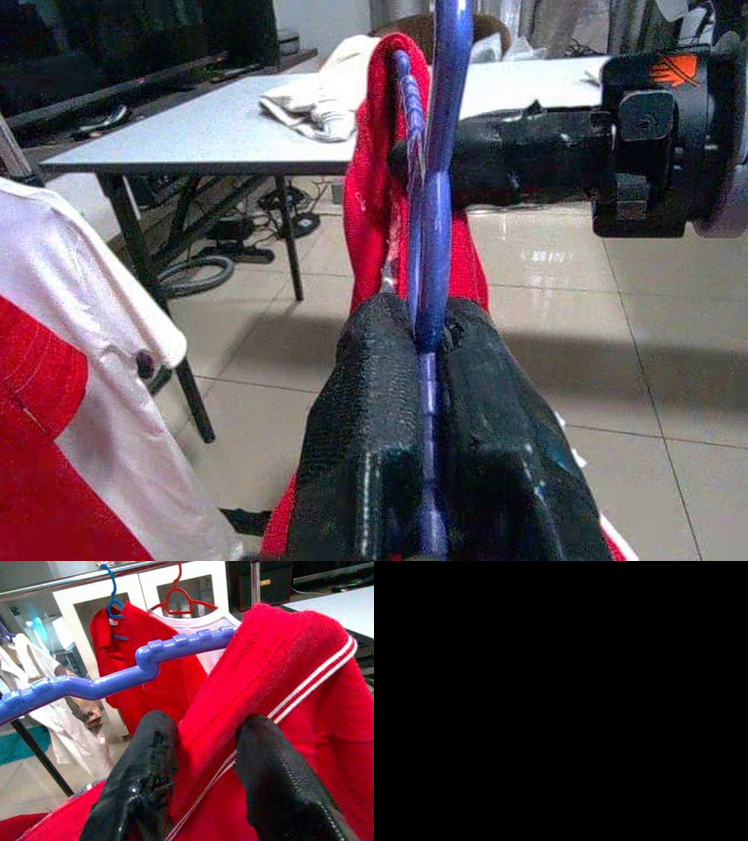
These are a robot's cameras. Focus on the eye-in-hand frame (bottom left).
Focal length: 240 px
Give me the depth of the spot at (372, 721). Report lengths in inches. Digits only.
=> 4.0
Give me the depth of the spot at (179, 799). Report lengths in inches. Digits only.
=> 3.7
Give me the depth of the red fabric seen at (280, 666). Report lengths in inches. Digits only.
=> 3.3
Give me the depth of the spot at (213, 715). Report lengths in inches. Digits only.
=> 3.5
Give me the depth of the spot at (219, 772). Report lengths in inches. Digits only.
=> 4.1
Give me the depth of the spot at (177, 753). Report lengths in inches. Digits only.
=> 3.6
